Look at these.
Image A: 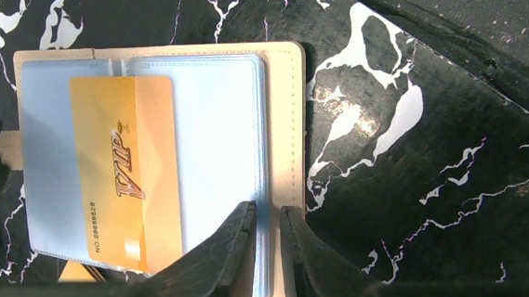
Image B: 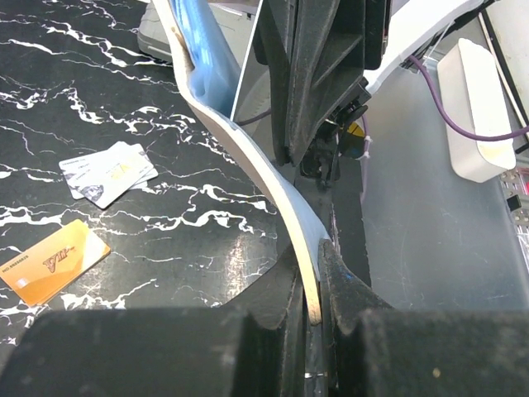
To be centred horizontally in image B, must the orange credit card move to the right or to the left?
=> right
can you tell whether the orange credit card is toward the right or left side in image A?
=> left
